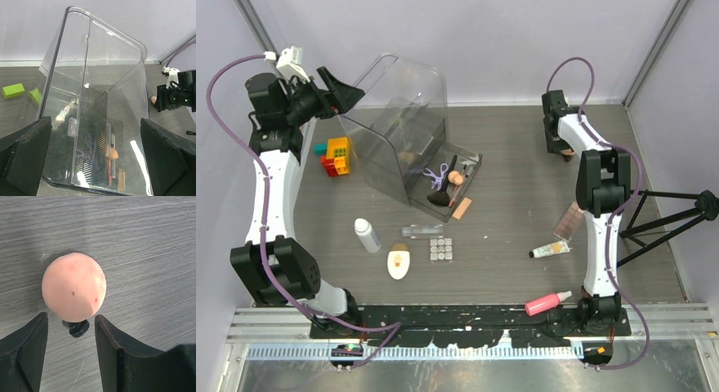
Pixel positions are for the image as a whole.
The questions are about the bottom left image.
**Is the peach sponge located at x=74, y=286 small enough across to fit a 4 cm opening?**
No.

